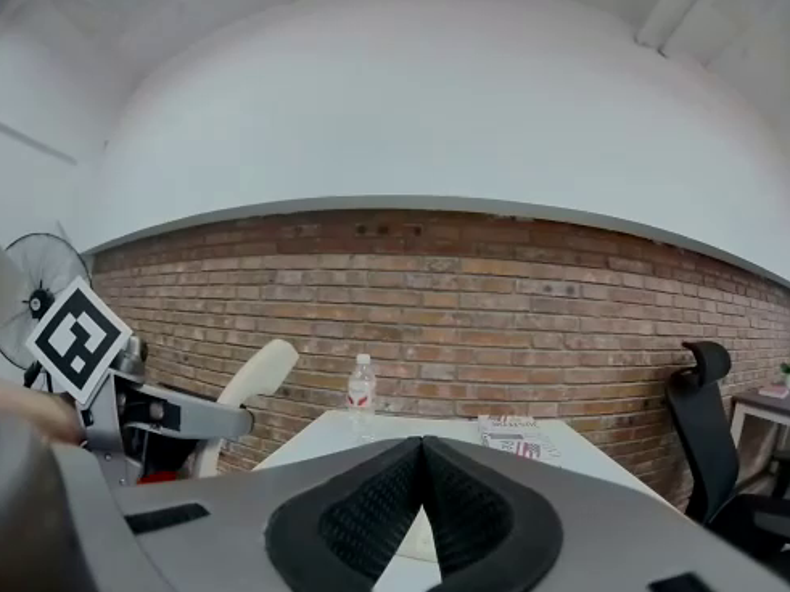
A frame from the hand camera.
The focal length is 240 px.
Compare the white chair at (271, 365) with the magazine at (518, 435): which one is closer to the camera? The white chair is the nearer one.
